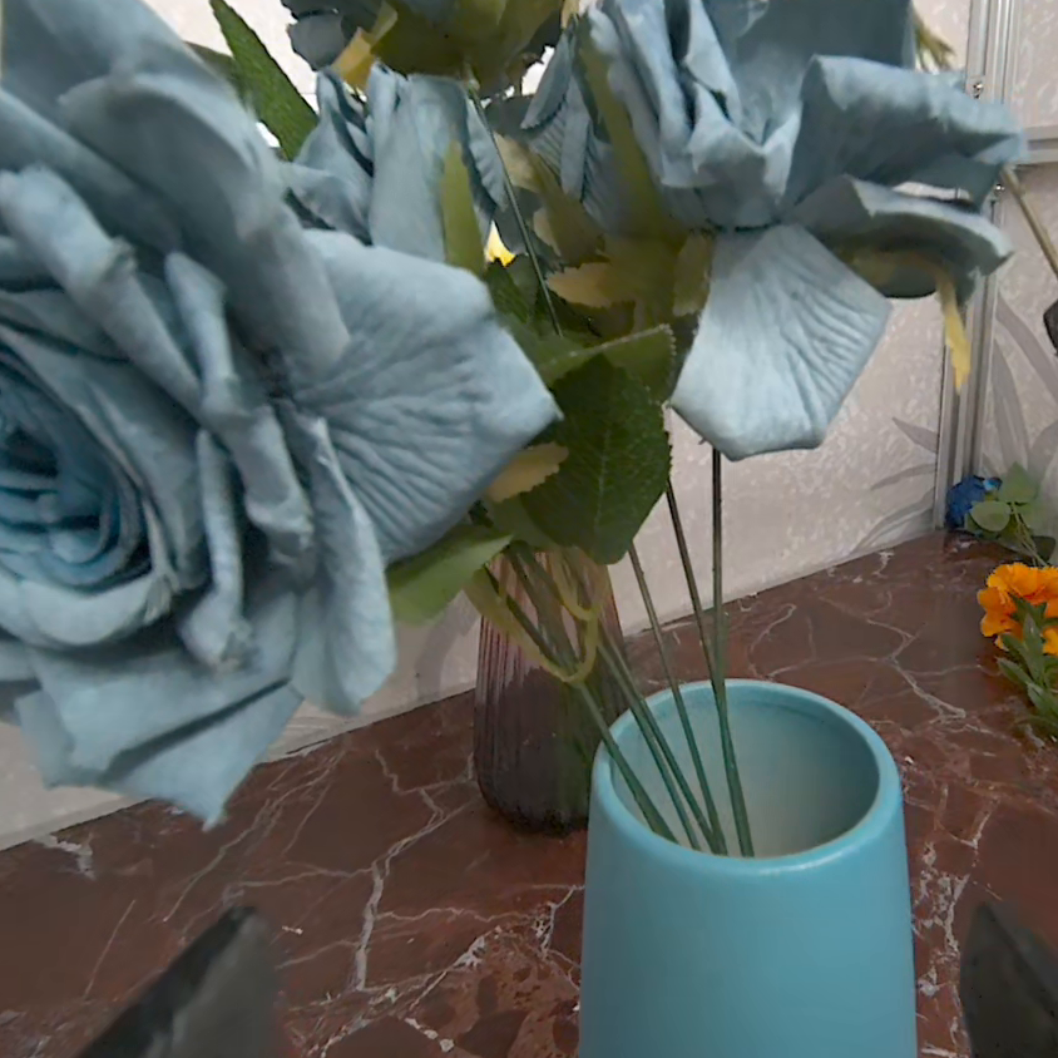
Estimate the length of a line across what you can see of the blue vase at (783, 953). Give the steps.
Physical size ≈ 7.2 cm
Endpoints: (582, 953), (913, 953)
Apparent size = 913 - 582 = 331 px
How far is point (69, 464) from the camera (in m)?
0.102
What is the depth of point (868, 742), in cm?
20.0
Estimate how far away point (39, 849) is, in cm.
50.1
